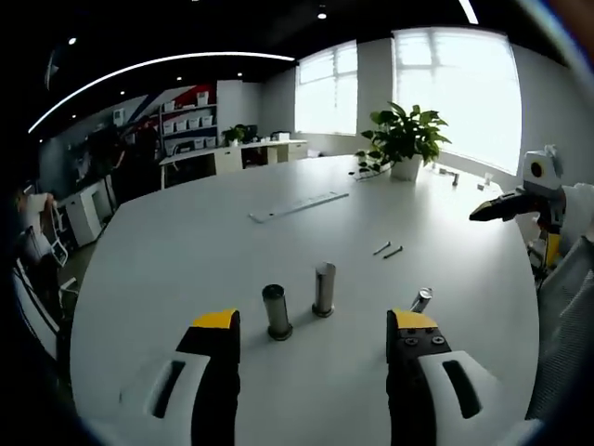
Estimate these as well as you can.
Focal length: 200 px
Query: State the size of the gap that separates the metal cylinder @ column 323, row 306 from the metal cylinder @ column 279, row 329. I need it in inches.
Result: 1.3in
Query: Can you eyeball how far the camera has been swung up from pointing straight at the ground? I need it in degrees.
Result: 63°
